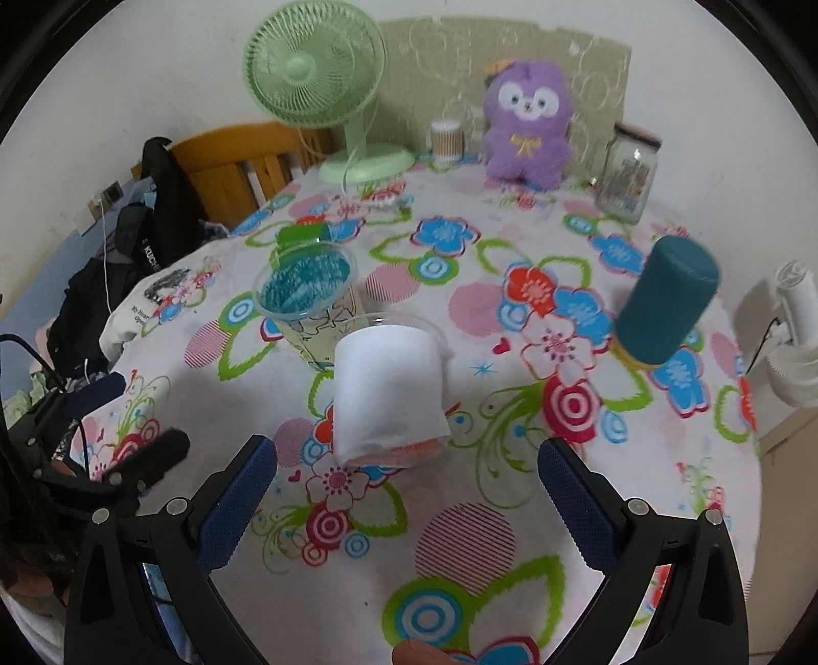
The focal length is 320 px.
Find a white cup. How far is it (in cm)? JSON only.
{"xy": [391, 394], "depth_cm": 15.6}
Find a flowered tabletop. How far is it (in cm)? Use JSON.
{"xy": [512, 461], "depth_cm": 18.7}
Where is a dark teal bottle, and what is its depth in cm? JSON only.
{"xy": [665, 302], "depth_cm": 16.3}
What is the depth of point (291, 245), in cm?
28.3
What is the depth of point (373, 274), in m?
0.305
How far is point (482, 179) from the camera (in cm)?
43.4
